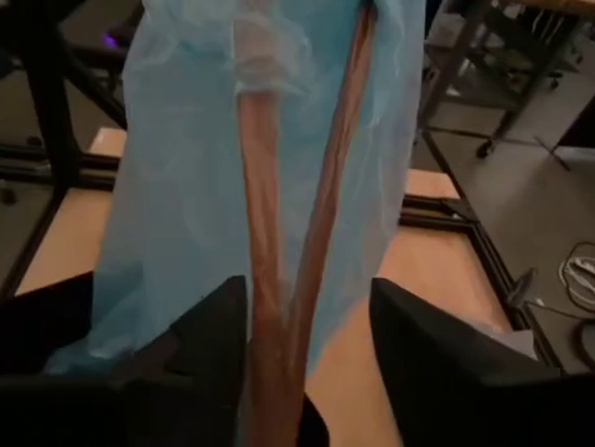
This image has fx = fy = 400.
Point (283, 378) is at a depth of 10.4 cm.
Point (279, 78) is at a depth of 12.8 cm.
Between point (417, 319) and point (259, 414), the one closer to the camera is point (417, 319).
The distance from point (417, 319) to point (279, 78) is 8.6 cm.
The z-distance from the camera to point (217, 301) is 8.6 cm.
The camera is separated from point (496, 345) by 6.9 cm.
